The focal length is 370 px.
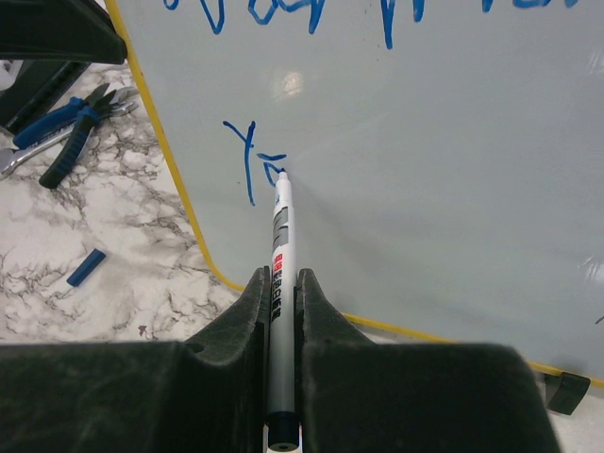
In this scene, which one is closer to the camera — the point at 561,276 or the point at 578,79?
the point at 578,79

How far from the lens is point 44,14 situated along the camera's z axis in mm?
169

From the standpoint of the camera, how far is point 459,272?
0.654 feet

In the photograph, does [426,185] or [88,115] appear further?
[88,115]

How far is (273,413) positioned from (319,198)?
0.437 feet

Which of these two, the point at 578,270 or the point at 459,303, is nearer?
the point at 578,270

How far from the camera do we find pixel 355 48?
0.484 feet

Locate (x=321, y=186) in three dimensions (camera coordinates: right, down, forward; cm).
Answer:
(0.9, -2.3, 19.9)

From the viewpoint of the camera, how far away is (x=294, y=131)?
0.602 ft

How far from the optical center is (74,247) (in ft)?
1.27

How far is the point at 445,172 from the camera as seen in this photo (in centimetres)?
16.6

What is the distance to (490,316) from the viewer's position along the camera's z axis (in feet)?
0.69

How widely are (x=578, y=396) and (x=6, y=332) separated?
1.544ft

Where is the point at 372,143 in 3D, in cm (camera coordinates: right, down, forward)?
(3.1, -3.9, 17.1)

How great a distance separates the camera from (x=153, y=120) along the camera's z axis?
0.21 meters

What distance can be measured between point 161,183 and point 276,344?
338mm

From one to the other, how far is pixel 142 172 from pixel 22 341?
20.2cm

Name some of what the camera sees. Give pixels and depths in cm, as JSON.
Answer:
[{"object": "white marker", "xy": [280, 237], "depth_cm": 15.7}]
